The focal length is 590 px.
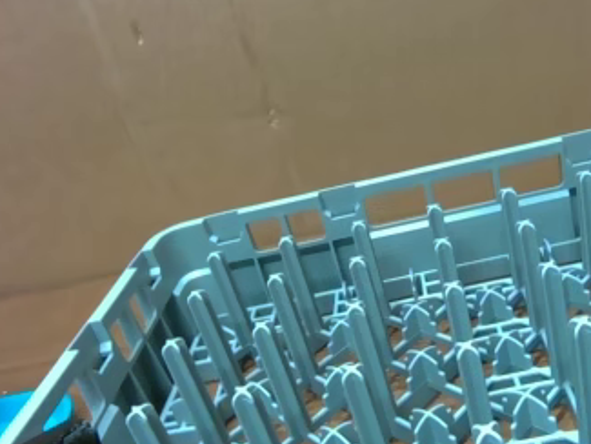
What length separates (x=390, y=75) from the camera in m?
0.564

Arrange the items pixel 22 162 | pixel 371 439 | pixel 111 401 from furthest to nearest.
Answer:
pixel 22 162, pixel 111 401, pixel 371 439

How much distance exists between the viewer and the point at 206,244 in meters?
0.472

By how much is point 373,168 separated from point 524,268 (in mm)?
233

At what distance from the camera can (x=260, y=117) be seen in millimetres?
603

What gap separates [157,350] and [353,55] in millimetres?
321

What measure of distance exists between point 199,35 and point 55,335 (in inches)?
12.80

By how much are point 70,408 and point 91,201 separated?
36.0 centimetres

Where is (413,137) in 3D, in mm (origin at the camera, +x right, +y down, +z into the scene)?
(120, -85, 584)

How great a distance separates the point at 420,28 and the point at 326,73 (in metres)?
0.099

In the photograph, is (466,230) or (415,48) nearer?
(466,230)

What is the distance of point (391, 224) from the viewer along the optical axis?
454 millimetres

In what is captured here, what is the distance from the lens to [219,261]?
0.460m

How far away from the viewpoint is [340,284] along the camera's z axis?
47.3cm

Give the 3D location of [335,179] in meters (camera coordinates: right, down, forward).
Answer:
(0.044, -0.044, 0.618)

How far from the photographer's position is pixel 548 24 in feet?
1.698

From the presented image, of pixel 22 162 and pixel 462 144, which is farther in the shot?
pixel 22 162

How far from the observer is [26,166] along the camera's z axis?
67.4 centimetres

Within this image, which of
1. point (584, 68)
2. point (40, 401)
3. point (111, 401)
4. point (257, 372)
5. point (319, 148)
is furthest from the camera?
point (319, 148)

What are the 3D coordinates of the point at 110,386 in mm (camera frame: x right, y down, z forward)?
(-106, 96, 359)

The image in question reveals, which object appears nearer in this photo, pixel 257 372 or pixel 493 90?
pixel 257 372

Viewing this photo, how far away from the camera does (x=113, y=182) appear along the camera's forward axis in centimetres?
66.4

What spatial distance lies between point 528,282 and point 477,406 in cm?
13.3
